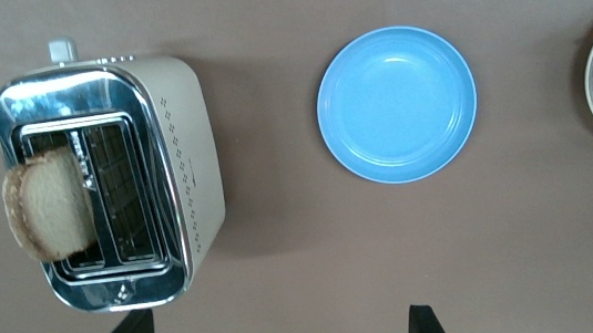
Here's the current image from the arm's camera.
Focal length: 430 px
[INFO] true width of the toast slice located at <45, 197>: 73 millimeters
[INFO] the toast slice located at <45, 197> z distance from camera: 383 millimeters
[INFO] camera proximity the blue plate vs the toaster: the toaster
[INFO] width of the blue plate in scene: 197 millimeters
